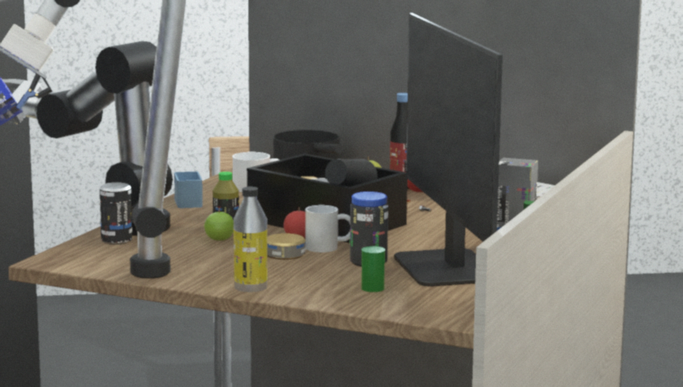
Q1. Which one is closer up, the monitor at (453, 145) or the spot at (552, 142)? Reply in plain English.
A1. Looks like the monitor at (453, 145).

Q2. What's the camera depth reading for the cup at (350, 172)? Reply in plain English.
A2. 335 centimeters or so.

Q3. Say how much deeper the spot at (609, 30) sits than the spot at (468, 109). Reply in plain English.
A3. It's 73 centimeters deeper.

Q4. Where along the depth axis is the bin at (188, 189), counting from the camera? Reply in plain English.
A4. It's about 356 centimeters away.

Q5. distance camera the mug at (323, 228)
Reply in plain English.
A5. 321 centimeters, roughly.

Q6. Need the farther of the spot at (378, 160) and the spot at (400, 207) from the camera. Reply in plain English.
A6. The spot at (378, 160), it's more distant.

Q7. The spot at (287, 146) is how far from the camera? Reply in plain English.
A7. Looks like 383 centimeters.

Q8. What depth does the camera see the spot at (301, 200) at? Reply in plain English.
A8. I'd say 335 centimeters.

